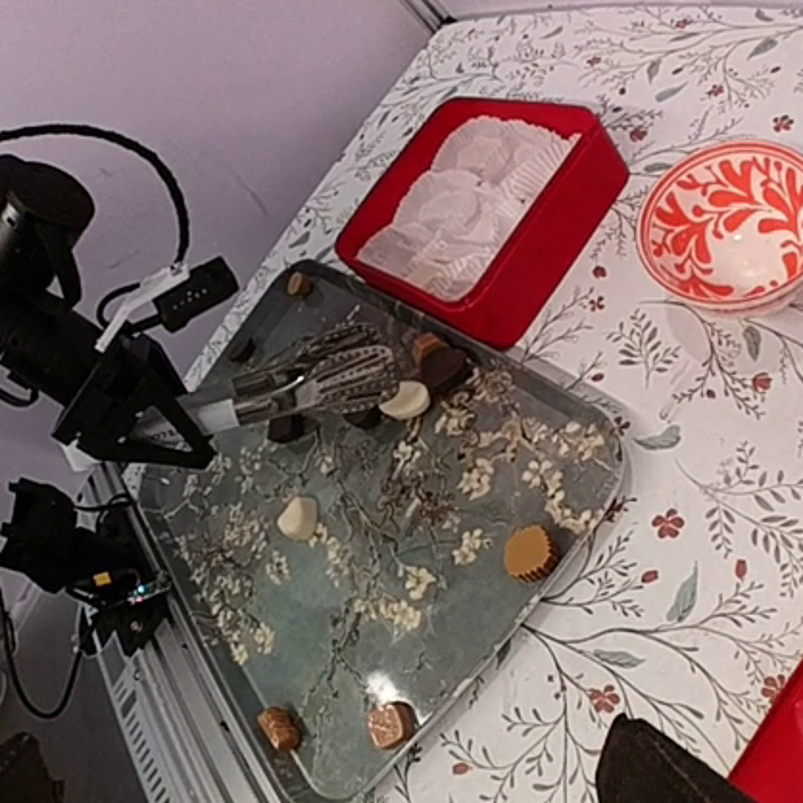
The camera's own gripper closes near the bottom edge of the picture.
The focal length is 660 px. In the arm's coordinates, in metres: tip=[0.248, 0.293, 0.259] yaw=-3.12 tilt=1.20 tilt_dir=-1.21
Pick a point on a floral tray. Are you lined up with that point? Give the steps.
Floral tray: at (390, 606)
Spot straight below the gripper: (687, 781)
Error right in the image ≈ -0.159 m
Error up in the image ≈ 0.141 m
Image right, in the arm's axes = (cos(yaw), sin(yaw)) = (cos(-3.12), sin(-3.12)) = (-1.000, -0.022)
Image up, in the arm's axes = (-sin(yaw), cos(yaw)) = (0.022, -1.000)
Move = error right × image right + error up × image up = -0.159 × (-1.000, -0.022) + 0.141 × (0.022, -1.000) = (0.162, -0.138) m
New position = tip + move = (0.248, 0.293) + (0.162, -0.138) = (0.410, 0.155) m
Length of the move = √(0.162² + (-0.138)²) = 0.213 m
Lined up (within 0.02 m)? 0.213 ≥ 0.02, so no
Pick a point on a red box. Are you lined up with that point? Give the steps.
Red box: at (506, 298)
Spot straight below the gripper: (687, 781)
Error right in the image ≈ -0.023 m
Error up in the image ≈ 0.301 m
Image right, in the arm's axes = (cos(yaw), sin(yaw)) = (cos(-3.12), sin(-3.12)) = (-1.000, -0.022)
Image up, in the arm's axes = (-sin(yaw), cos(yaw)) = (0.022, -1.000)
Move = error right × image right + error up × image up = -0.023 × (-1.000, -0.022) + 0.301 × (0.022, -1.000) = (0.030, -0.300) m
New position = tip + move = (0.248, 0.293) + (0.030, -0.300) = (0.278, -0.007) m
Length of the move = √(0.030² + (-0.300)²) = 0.301 m
Lined up (within 0.02 m)? 0.301 ≥ 0.02, so no
